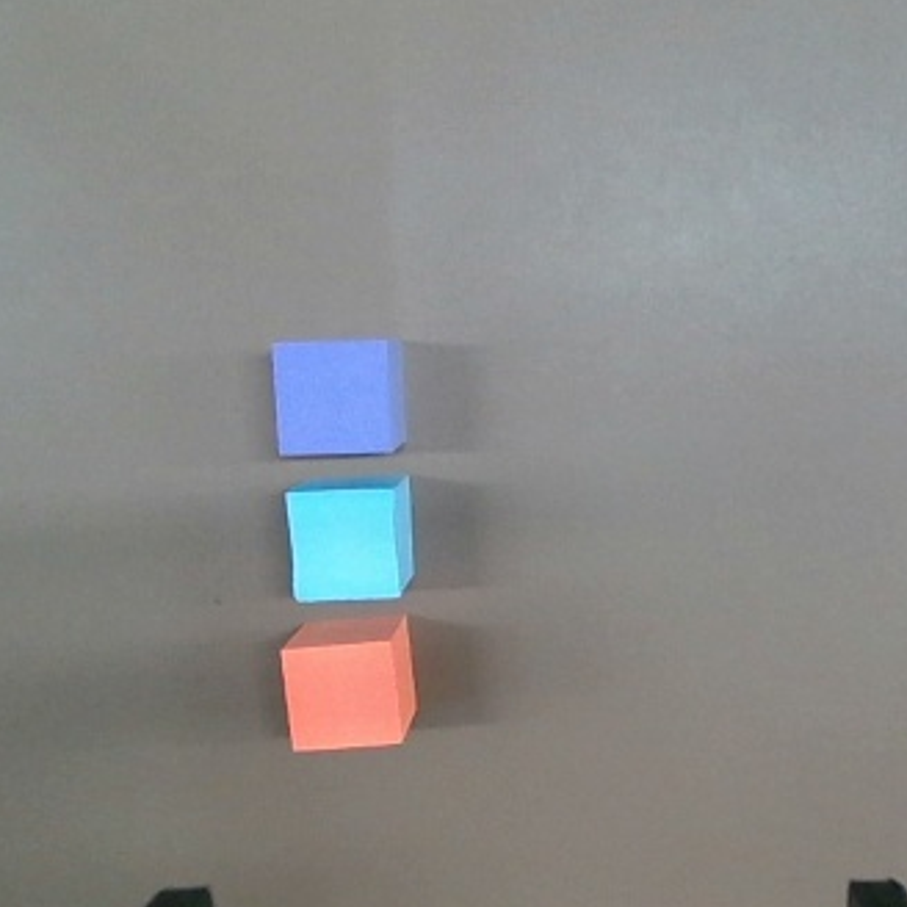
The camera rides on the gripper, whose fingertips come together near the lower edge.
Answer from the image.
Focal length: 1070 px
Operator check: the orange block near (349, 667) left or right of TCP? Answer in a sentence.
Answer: Measured against the claw, the orange block near (349, 667) lies left.
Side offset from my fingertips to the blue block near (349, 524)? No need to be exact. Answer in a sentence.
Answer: Relative to the jaws, the side-to-side position of the blue block near (349, 524) is 123 millimeters left.
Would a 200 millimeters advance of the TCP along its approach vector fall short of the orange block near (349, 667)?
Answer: yes
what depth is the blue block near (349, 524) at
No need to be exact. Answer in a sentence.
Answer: Measured from the camera, the blue block near (349, 524) is 582 millimeters away.
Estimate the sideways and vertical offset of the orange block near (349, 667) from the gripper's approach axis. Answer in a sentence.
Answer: To center the orange block near (349, 667) on the tool axis, the gripper moves 126 millimeters left and 75 millimeters down.
